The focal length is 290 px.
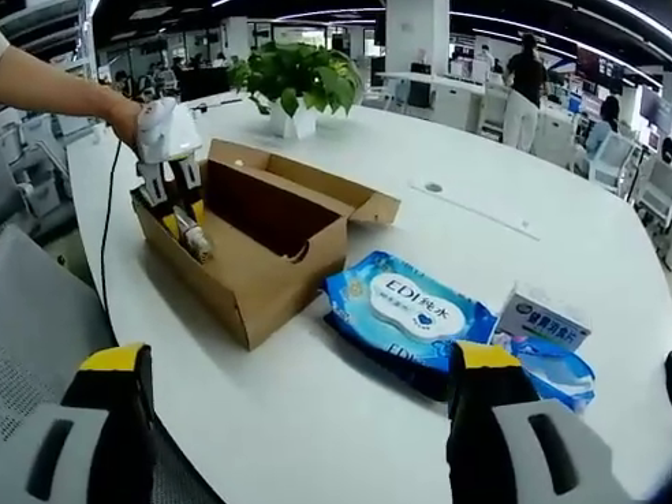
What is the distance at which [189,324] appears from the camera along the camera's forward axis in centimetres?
29.4

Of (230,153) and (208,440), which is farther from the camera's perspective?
(230,153)

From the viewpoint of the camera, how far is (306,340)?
11.59 inches

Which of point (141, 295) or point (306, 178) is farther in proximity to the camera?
point (306, 178)

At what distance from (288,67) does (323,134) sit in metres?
0.25

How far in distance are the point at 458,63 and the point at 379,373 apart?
5.78 meters

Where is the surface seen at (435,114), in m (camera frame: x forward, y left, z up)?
(2.840, -1.160, 1.505)

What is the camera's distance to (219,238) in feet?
1.36

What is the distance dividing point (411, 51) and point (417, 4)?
0.98 m

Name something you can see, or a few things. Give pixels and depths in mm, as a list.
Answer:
- white bench (503, 241): 439 mm
- round white table (448, 268): 388 mm
- potted plant (298, 84): 655 mm
- open cardboard shoe box (257, 234): 424 mm

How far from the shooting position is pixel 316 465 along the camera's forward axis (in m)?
0.19

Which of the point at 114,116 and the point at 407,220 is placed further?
the point at 407,220

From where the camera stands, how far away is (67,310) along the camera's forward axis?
0.23 m

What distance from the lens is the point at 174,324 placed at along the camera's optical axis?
29.0 cm

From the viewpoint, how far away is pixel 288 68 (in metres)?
0.61

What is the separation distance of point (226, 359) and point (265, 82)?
26.59 inches

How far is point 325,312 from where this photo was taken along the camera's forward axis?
1.069 feet

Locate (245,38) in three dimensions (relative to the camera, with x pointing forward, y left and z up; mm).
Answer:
(4817, 1876, 4669)
